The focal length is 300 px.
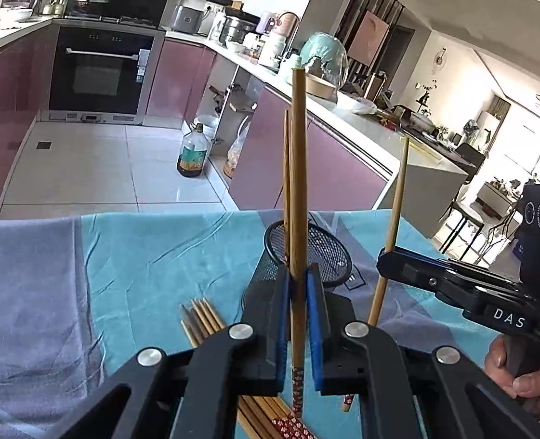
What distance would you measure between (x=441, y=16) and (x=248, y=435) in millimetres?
4742

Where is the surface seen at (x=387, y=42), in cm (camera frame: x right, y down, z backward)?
(160.6, -247.3, -337.6)

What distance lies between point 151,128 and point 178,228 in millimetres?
2157

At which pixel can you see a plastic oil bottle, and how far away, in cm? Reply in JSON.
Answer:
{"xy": [191, 153], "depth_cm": 176.4}

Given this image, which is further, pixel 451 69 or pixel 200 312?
pixel 451 69

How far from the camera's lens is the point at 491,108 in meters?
4.772

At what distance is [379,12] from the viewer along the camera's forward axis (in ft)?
9.649

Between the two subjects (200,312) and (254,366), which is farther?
(200,312)

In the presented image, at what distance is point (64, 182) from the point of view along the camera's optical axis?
1362 mm

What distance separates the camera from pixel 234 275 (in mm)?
344

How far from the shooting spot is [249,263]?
0.369 metres

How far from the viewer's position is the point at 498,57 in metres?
2.808

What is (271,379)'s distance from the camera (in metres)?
0.068

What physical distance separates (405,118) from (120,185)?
2.320 metres

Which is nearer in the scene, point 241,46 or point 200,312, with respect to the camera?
point 200,312

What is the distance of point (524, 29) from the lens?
1.726 metres

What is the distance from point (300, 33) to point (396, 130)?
3.048 ft

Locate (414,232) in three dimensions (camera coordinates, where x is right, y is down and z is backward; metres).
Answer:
(0.313, 0.033, -0.595)
